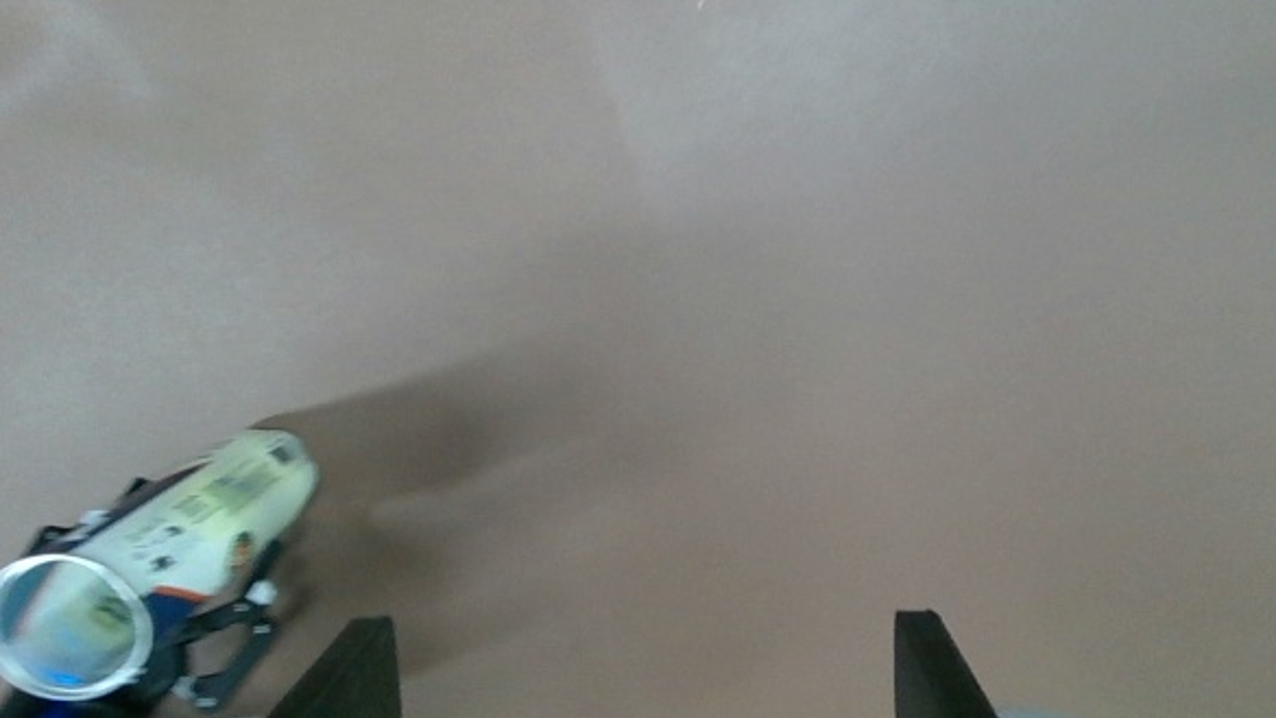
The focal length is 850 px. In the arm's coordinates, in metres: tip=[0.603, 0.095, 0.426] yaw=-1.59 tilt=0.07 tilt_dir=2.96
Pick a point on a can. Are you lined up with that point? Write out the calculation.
Can: pixel (90, 605)
Going straight down, the gripper lands at: (688, 292)
Error right in the image ≈ -0.295 m
Error up in the image ≈ -0.124 m
Image right, in the arm's axes = (cos(yaw), sin(yaw)) = (cos(-1.59), sin(-1.59)) = (-0.019, -1.000)
Image up, in the arm's axes = (-sin(yaw), cos(yaw)) = (1.000, -0.019)
Move = error right × image right + error up × image up = -0.295 × (-0.019, -1.000) + (-0.124) × (1.000, -0.019) = (-0.118, 0.297) m
Goal = tip + move = (0.603, 0.095) + (-0.118, 0.297) = (0.485, 0.392) m
Distance to move = √((-0.118)² + 0.297²) = 0.320 m
Lined up (within 0.02 m)? 0.320 ≥ 0.02, so no
